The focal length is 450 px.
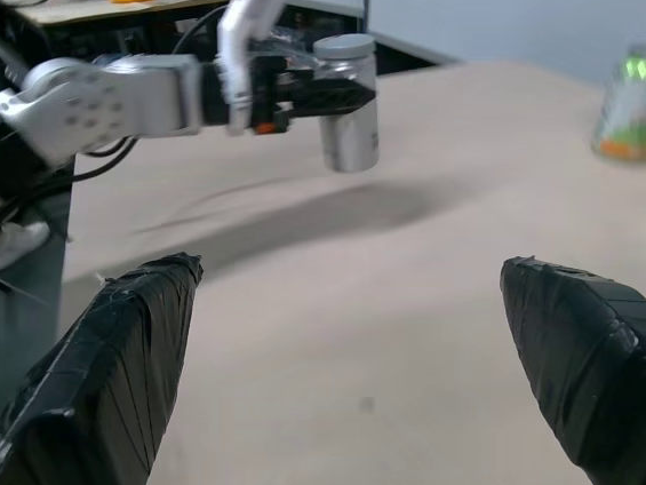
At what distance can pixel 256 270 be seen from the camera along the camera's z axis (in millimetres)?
360

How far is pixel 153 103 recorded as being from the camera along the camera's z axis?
0.312m

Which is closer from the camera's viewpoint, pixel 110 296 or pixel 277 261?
pixel 110 296

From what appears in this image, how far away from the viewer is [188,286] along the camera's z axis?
95mm

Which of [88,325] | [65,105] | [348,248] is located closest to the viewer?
[88,325]

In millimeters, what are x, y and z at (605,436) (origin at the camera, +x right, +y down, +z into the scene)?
(42, 29, 69)

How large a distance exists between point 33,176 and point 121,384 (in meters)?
0.287

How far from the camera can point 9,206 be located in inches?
11.45

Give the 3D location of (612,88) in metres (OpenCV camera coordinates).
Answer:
(0.308, -0.164, 0.486)

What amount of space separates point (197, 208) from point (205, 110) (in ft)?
0.428

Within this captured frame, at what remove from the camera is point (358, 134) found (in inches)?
15.58

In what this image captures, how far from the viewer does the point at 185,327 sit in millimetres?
94

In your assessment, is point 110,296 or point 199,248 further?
point 199,248

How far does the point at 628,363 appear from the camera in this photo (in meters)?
0.063

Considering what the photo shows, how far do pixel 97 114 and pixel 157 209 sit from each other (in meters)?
0.152

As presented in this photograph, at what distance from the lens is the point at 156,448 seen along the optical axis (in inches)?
2.99

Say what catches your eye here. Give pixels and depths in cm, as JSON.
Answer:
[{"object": "jar", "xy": [347, 117], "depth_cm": 38.2}]

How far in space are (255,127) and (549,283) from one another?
0.292 metres
